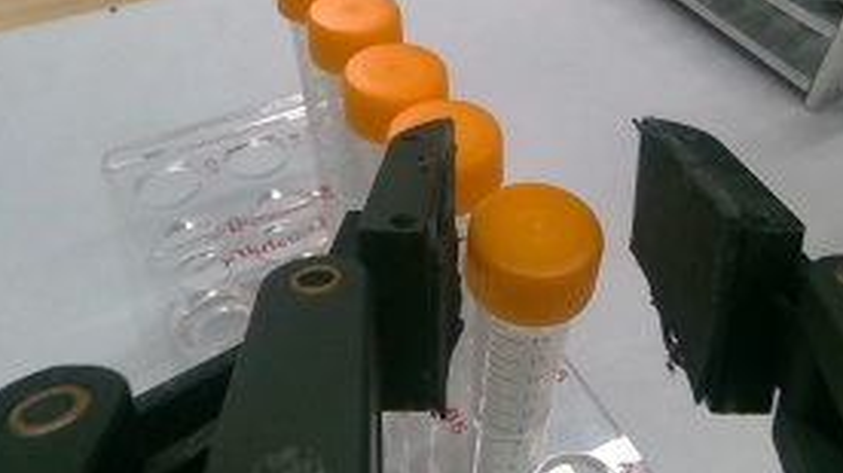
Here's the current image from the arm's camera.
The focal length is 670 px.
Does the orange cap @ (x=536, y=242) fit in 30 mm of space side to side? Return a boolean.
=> True
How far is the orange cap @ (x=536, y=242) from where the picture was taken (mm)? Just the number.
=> 96
